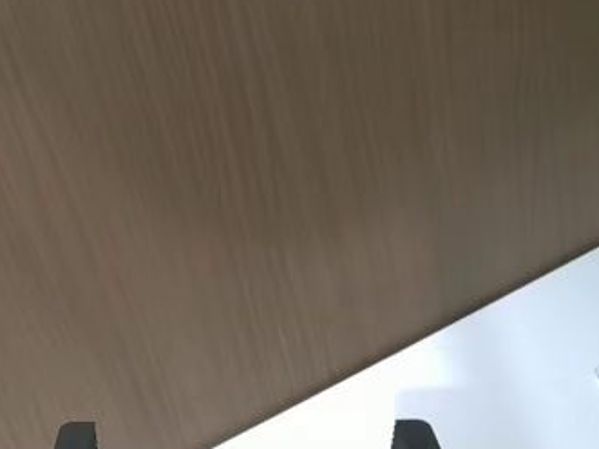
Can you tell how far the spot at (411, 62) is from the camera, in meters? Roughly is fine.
0.44 m
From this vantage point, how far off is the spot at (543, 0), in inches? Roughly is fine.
19 in
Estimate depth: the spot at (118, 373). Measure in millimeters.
385 mm
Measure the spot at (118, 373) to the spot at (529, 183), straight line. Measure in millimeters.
308 mm
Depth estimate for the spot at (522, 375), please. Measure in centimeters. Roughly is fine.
43 cm
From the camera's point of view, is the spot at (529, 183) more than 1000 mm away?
no
